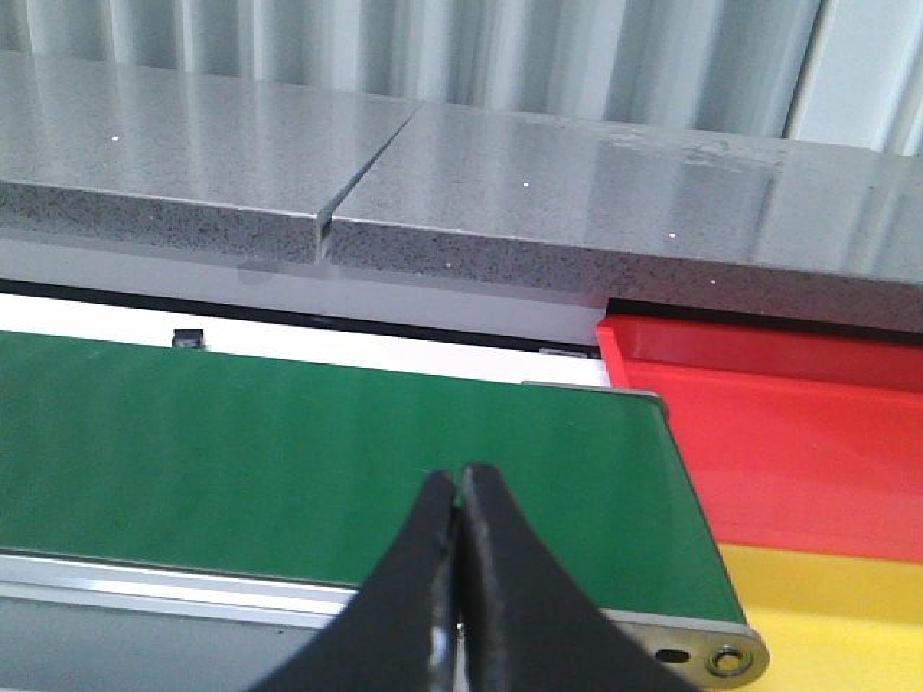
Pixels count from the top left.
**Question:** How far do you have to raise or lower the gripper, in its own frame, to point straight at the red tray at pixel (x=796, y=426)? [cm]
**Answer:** 16.5 cm down

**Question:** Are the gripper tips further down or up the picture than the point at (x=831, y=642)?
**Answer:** up

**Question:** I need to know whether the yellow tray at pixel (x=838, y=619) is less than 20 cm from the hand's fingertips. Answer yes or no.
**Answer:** no

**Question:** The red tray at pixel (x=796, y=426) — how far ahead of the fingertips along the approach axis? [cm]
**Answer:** 34.3 cm

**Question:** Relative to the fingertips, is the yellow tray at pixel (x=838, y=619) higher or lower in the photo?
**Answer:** lower

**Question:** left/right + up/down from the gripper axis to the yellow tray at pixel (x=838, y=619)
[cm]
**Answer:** 17.6 cm to the right and 17.6 cm down

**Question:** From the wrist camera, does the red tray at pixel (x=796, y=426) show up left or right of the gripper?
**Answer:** right

